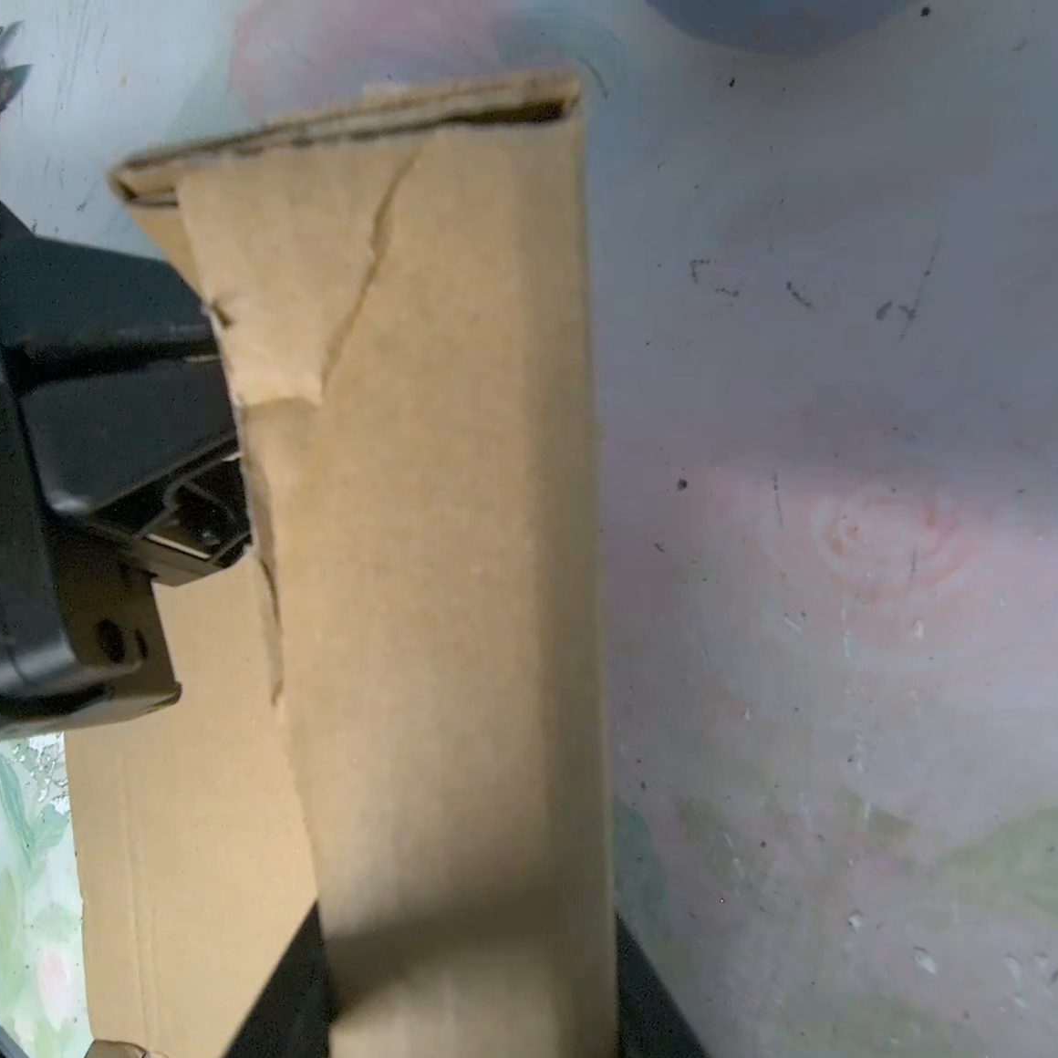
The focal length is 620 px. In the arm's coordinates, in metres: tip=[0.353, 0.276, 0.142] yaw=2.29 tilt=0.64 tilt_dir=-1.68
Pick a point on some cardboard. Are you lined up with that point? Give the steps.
Cardboard: pixel (375, 233)
Where the gripper would land if lowered vertically: (451, 918)
Error right in the image ≈ 0.007 m (as if seen from straight overhead; perspective puts the point's pixel left of the landing spot)
Error up in the image ≈ 0.083 m
Image right, in the arm's axes = (cos(yaw), sin(yaw)) = (cos(2.29), sin(2.29)) = (-0.659, 0.752)
Image up, in the arm's axes = (-sin(yaw), cos(yaw)) = (-0.752, -0.659)
Move = error right × image right + error up × image up = 0.007 × (-0.659, 0.752) + 0.083 × (-0.752, -0.659) = (-0.067, -0.049) m
New position = tip + move = (0.353, 0.276) + (-0.067, -0.049) = (0.286, 0.227) m
Length of the move = √((-0.067)² + (-0.049)²) = 0.083 m
Lined up (within 0.02 m)? 0.083 ≥ 0.02, so no
